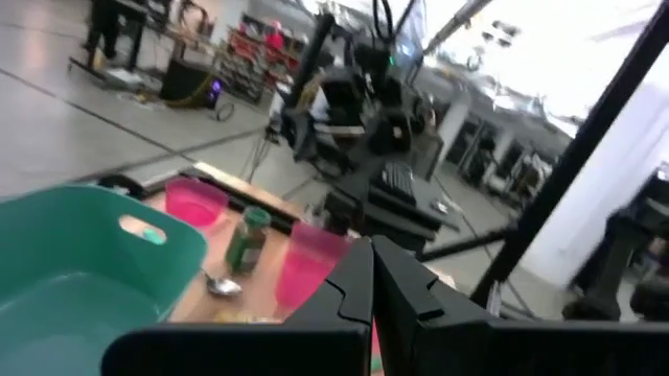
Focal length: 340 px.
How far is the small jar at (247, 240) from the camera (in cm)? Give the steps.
Actual size ≈ 11.4 cm
Opposite edges: (235, 273), (260, 209)
Apparent size = sqrt((260 - 235)^2 + (273 - 209)^2) = 69 px
Depth = focal length * actual size / apparent size = 340 * 11.4 / 69 = 56.2 cm
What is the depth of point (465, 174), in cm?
497.4
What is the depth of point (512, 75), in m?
4.43
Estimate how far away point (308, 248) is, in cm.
69.7
